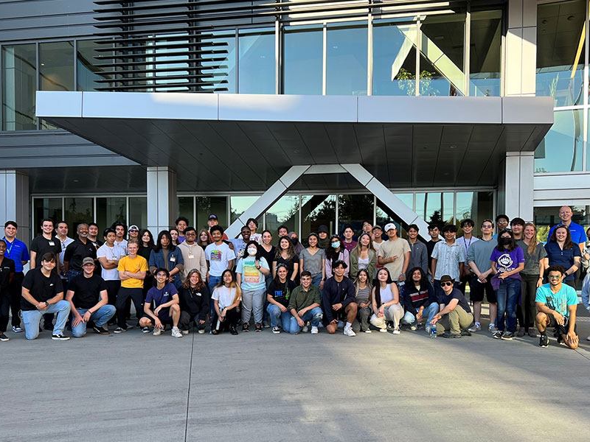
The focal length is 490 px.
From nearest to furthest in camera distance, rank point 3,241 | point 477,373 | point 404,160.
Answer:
point 477,373
point 3,241
point 404,160

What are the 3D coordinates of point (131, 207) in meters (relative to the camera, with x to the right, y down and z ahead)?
(-6.16, -0.51, 18.33)

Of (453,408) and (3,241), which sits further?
(3,241)

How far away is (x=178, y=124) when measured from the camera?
8719 mm

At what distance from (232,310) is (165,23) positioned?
8035 mm

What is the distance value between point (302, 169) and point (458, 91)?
4.05m

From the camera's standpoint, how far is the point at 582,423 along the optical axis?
401 cm

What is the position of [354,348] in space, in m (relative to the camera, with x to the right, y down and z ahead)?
(0.79, 1.71, 6.55)

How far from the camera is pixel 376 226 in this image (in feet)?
29.3

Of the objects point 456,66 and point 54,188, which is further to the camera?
point 54,188

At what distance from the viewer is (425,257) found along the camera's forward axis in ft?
28.5

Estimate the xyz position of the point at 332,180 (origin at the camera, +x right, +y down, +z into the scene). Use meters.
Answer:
(1.14, -1.21, 14.71)

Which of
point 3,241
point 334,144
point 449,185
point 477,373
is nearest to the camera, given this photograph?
point 477,373

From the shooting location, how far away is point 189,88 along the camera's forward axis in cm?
1167

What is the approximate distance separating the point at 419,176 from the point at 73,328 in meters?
10.3

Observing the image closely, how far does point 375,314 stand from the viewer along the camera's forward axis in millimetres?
7739

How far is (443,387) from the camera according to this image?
16.0 feet

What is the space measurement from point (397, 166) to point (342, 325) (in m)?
6.04

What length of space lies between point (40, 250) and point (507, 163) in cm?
943

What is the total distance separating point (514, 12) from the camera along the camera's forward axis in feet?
35.4

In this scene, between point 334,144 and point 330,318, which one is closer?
point 330,318

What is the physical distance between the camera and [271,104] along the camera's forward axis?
8440 millimetres

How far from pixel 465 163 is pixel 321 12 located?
5095 millimetres
